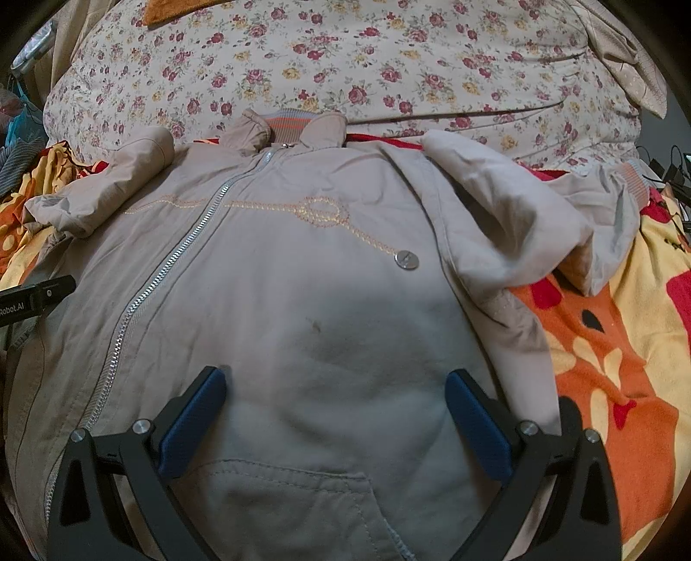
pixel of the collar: (293, 128)
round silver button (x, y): (406, 260)
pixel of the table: Table not visible
